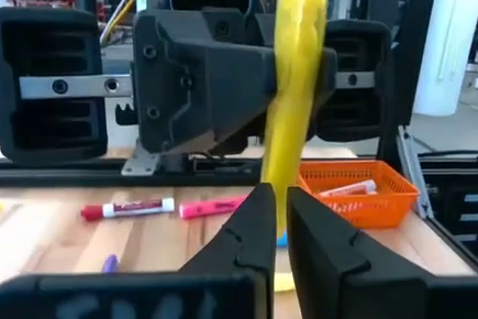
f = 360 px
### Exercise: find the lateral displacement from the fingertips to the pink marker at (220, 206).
Left: 5.4 cm.

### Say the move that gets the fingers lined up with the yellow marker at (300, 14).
Right: 0.1 cm; up: 5.4 cm.

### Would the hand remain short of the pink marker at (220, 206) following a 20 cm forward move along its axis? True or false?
True.

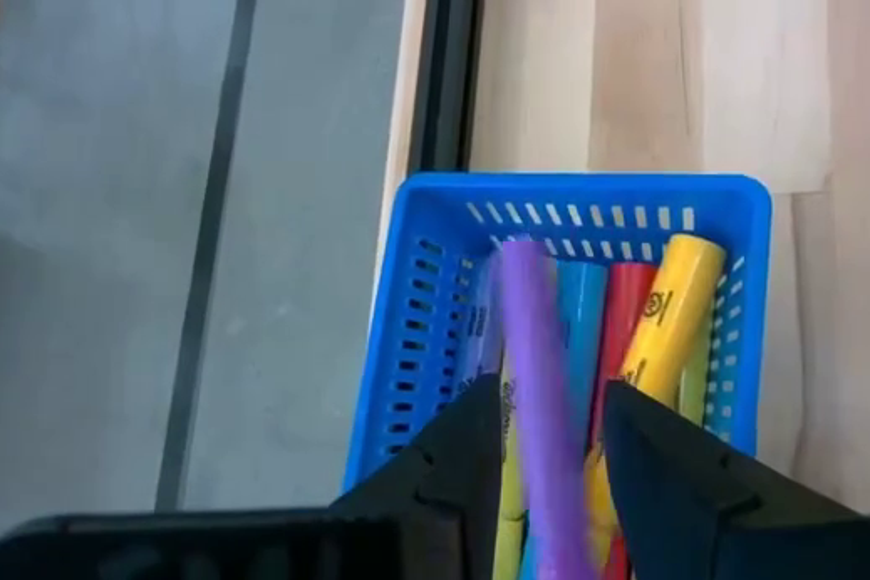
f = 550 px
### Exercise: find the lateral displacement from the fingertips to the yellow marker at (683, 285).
Right: 4.1 cm.

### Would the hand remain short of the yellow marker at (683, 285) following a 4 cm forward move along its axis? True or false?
True.

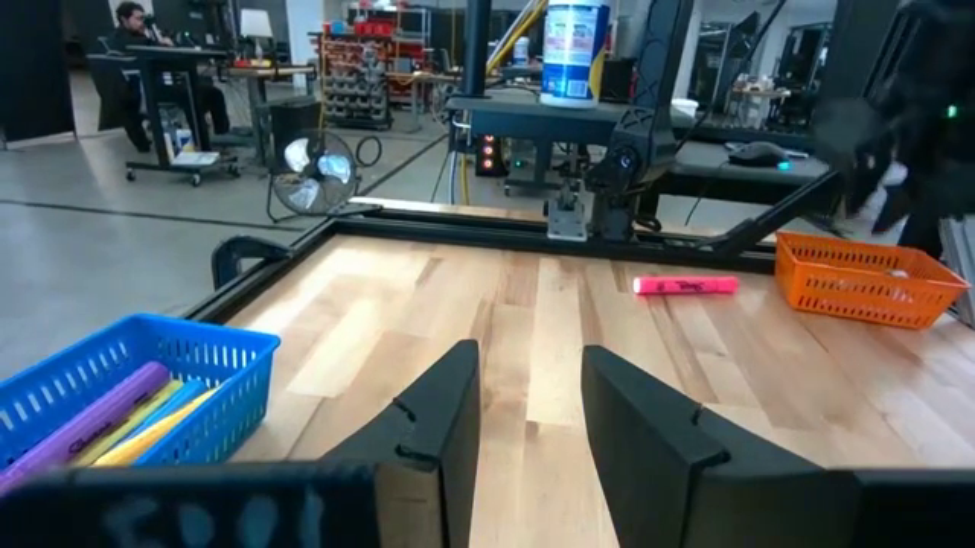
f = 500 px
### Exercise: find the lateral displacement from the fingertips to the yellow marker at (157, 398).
Left: 22.8 cm.

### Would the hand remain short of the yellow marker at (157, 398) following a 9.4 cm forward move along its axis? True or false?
True.

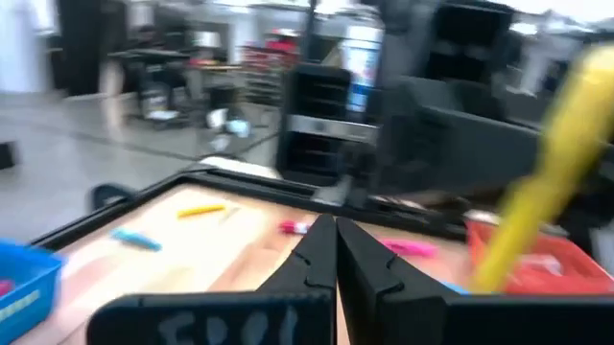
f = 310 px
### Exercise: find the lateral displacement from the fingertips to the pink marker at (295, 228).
Left: 3.5 cm.

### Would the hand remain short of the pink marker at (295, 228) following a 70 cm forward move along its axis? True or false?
False.

